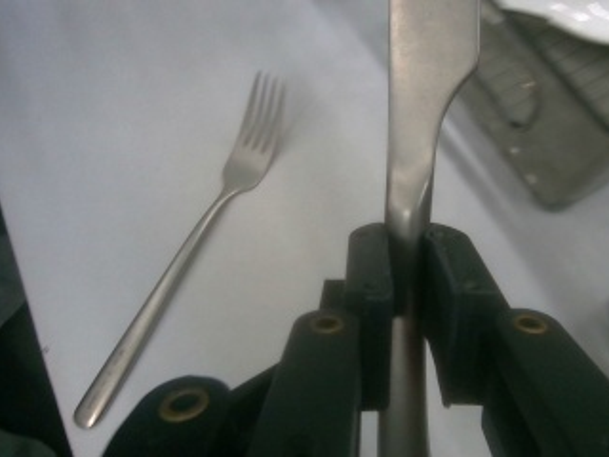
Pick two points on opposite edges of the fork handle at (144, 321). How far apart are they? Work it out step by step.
True size ≈ 13.0 cm
Opposite edges: (81, 424), (226, 192)
Size in the image = √((226 - 81)² + (424 - 192)²) = 274 px
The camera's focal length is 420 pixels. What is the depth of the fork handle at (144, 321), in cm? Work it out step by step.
Depth = focal length × true size / size in the image = 420 × 13.0 / 274 = 19.9 cm
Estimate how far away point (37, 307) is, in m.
0.212
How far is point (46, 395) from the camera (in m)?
0.244
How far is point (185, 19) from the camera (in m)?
0.260
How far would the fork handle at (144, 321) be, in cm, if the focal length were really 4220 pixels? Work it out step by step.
Depth = focal length × true size / size in the image = 4220 × 13.0 / 274 = 200.2 cm
